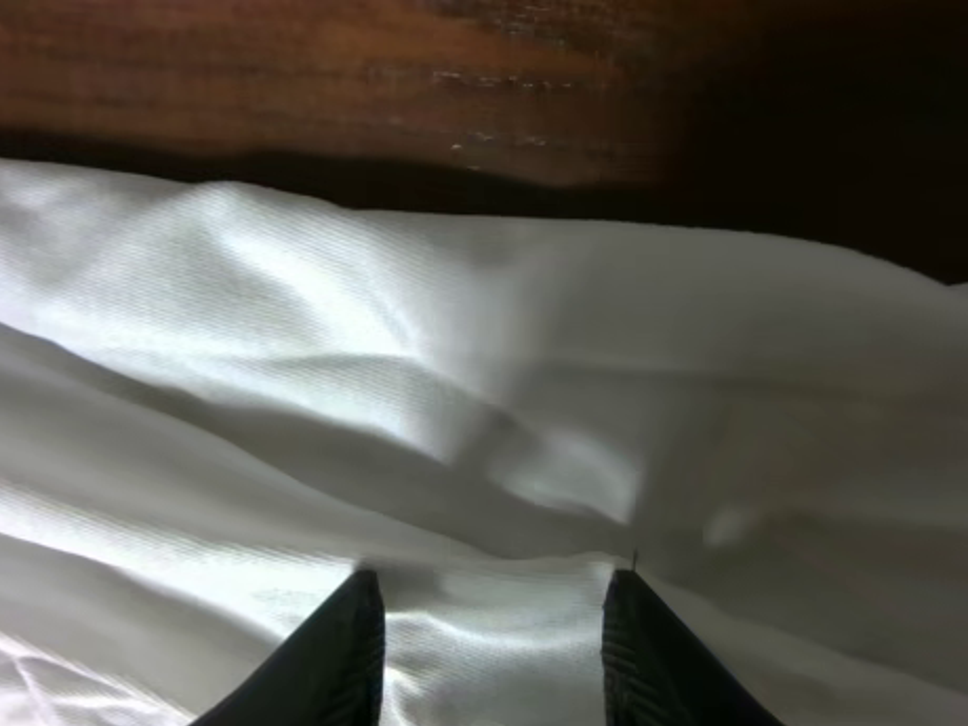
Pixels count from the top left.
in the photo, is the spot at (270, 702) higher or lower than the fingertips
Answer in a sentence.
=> The spot at (270, 702) is lower in the photo.
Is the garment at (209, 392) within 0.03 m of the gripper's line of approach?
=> No
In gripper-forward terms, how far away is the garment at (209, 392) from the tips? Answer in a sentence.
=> The forward offset of the garment at (209, 392) from the gripper's fingertips along the gripper's axis is 2.6 cm.
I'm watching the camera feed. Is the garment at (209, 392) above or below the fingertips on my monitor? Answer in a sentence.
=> In the photo, the garment at (209, 392) is above the fingertips.
